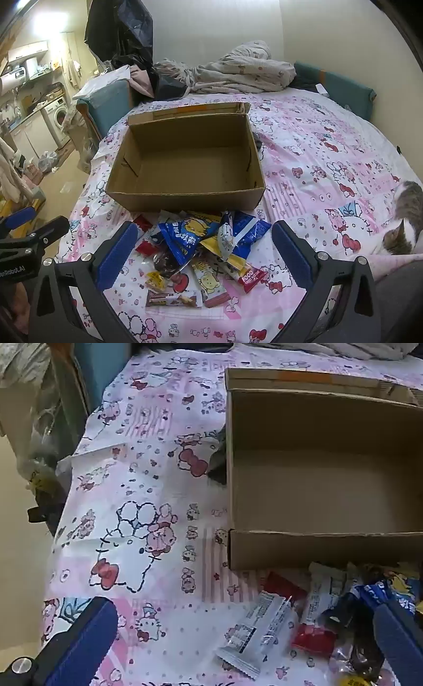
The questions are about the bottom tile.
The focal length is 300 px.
Q1. Distance from camera to the pink cartoon-print sheet at 155,543 minus distance to the white bar wrapper at 258,632: what is it?
a: 0.143 m
b: 0.090 m
c: 0.057 m
A1. b: 0.090 m

Q2. Find the depth of the spot at 16,434.
a: 0.729 m
b: 1.146 m
A2. a: 0.729 m

Q3. Quick one: the spot at 332,452 nearer the lens than the spot at 43,475?
a: Yes
b: No
A3. a: Yes

Q4. how far between the pink cartoon-print sheet at 155,543 and the white bar wrapper at 258,632
a: 0.262 m
b: 0.157 m
A4. b: 0.157 m

Q5. Measure how far the spot at 43,475 and the spot at 165,497 are from each other.
a: 0.467 m
b: 0.747 m
c: 1.195 m
d: 1.912 m
A5. a: 0.467 m

